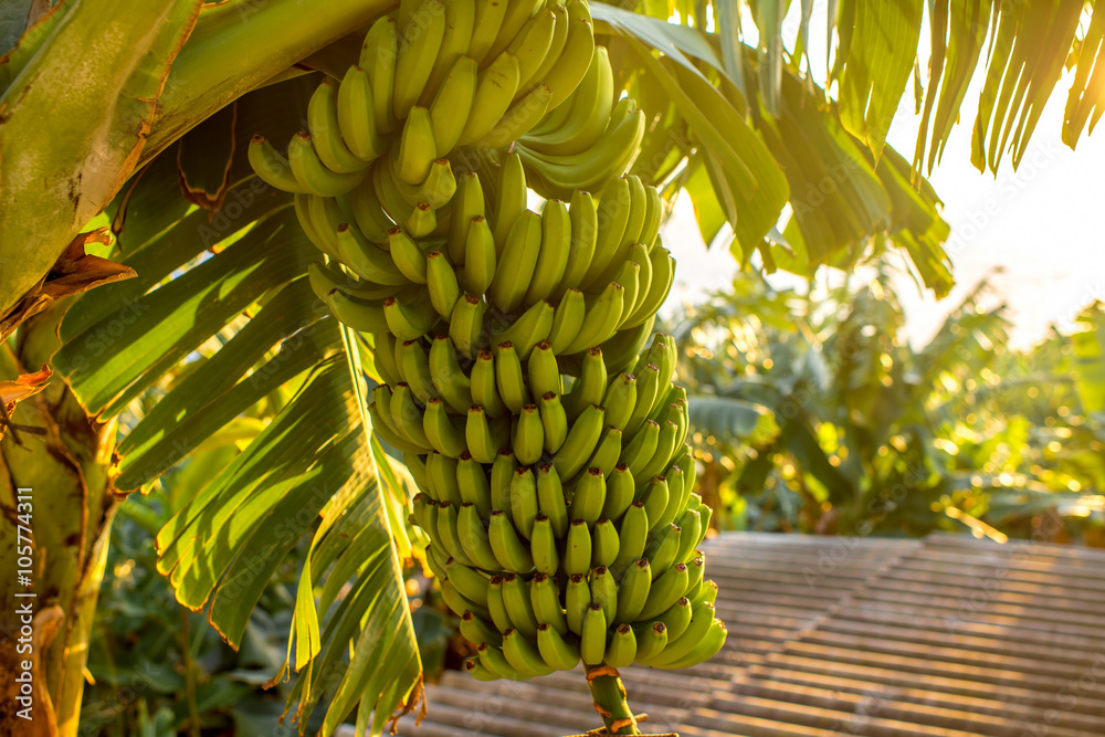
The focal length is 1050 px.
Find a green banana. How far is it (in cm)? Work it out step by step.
Position in the image: (516, 262)
Opposite edges: (503, 311), (530, 211)
Size in the image = sqrt((530 - 503)^2 + (311 - 211)^2) = 104 px
Physical size: about 13.3 cm
Depth = focal length * physical size / size in the image = 1050 * 13.3 / 104 = 134.3 cm
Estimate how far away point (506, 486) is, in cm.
132.6
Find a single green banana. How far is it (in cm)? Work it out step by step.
Position in the image: (381, 69)
Opposite edges: (381, 16), (382, 135)
Size in the image = sqrt((382 - 381)^2 + (135 - 16)^2) = 119 px
Physical size: about 14.7 cm
Depth = focal length * physical size / size in the image = 1050 * 14.7 / 119 = 129.7 cm
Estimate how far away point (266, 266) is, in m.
1.706
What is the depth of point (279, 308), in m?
1.723
